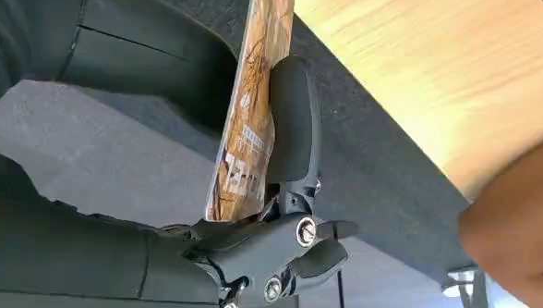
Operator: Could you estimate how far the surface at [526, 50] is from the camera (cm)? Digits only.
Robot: 30.3
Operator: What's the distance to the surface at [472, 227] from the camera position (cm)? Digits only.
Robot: 46.1
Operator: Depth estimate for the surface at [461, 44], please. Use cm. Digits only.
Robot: 29.6
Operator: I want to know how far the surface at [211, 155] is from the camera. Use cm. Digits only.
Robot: 179.5
